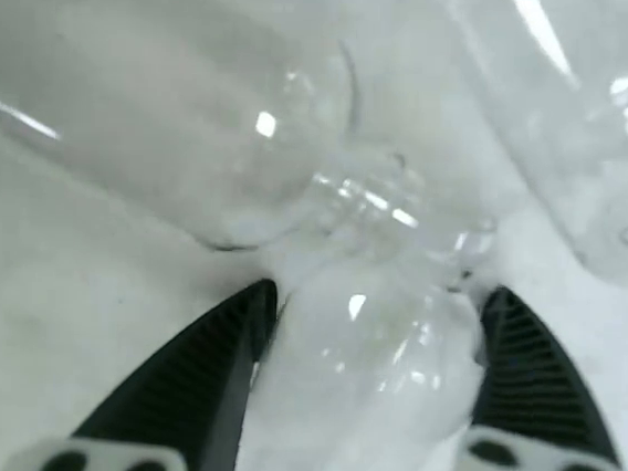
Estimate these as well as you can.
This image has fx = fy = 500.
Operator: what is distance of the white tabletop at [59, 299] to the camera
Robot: 12.3cm
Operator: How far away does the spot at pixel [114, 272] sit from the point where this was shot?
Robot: 11.9cm
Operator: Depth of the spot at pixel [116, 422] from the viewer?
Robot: 10.0cm
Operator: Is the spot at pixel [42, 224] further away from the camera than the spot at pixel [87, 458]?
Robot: yes
